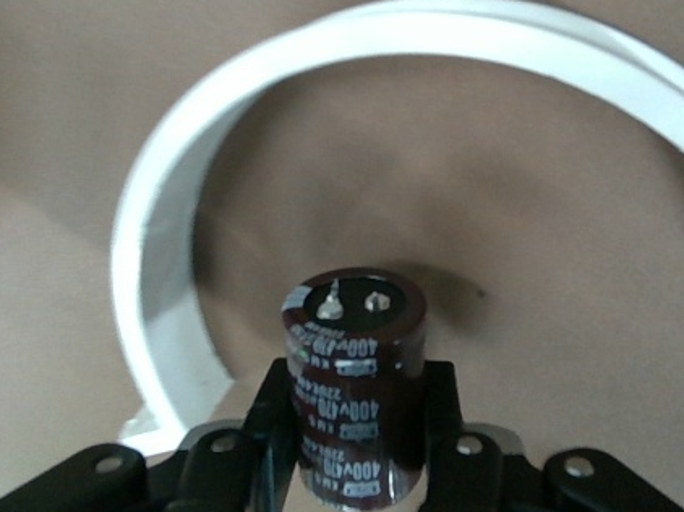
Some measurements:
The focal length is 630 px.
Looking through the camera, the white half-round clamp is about 0.10 meters away.
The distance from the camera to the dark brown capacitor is 0.13 meters.
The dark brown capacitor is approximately 0.03 meters in width.
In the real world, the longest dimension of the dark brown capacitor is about 0.05 meters.
